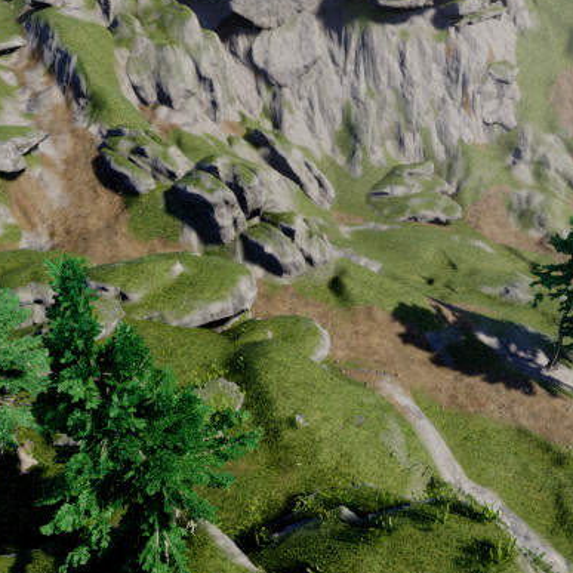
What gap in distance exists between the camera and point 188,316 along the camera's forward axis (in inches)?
978

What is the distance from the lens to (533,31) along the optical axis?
74.9 meters

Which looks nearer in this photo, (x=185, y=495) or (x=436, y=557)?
(x=185, y=495)

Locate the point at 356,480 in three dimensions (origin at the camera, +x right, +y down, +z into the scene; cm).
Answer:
(252, 724, 1793)

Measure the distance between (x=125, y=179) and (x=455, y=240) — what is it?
38743mm

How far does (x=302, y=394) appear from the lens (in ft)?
65.2

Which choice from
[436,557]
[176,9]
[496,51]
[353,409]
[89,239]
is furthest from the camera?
[496,51]

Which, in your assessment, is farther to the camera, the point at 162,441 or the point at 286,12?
the point at 286,12

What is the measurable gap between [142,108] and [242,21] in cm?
1913

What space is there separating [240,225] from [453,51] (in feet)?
162

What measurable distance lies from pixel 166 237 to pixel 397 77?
45672 millimetres

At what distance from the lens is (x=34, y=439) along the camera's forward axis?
19.1 metres

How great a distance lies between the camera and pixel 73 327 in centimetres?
769

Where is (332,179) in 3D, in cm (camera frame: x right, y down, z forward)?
(600, -1449, 6549)

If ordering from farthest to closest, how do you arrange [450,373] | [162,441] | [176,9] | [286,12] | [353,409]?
1. [286,12]
2. [176,9]
3. [450,373]
4. [353,409]
5. [162,441]

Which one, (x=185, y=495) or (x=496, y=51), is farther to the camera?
(x=496, y=51)

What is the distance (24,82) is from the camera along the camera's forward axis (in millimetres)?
47665

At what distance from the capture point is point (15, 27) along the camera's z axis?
55.5 m

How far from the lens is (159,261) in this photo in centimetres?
2624

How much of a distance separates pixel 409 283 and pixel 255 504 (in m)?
33.4

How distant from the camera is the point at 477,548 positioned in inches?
519

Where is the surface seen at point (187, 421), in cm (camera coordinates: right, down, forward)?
(-218, 293, 1011)

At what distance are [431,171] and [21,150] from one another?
5028 centimetres
